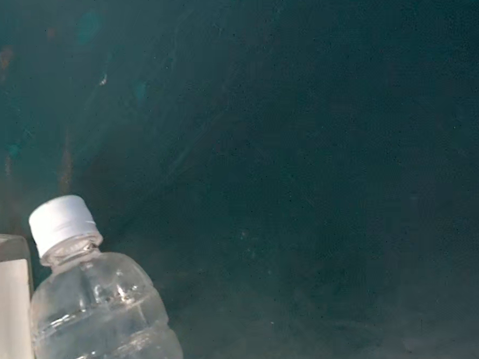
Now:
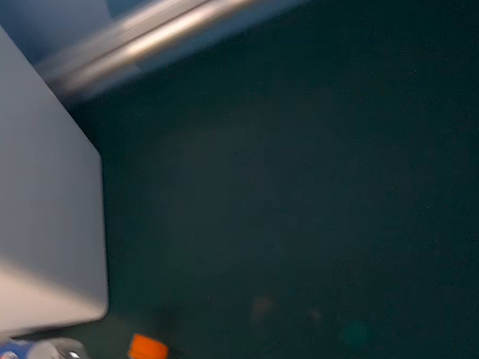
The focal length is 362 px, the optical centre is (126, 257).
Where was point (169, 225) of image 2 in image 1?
out of view
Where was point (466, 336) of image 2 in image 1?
out of view
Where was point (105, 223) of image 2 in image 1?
out of view
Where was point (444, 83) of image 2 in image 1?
out of view
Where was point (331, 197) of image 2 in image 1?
out of view
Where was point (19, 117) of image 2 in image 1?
out of view
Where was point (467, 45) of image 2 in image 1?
out of view
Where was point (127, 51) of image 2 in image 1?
out of view
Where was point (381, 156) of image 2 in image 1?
out of view
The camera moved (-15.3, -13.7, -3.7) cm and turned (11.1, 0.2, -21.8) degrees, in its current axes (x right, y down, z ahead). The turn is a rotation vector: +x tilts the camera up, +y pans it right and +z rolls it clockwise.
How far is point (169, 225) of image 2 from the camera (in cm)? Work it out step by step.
Same point in image 1: out of view, so can't triangulate
Depth ~ 36.6 cm
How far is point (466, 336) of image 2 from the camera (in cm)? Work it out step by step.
Same point in image 1: out of view, so can't triangulate
Depth ~ 24.2 cm
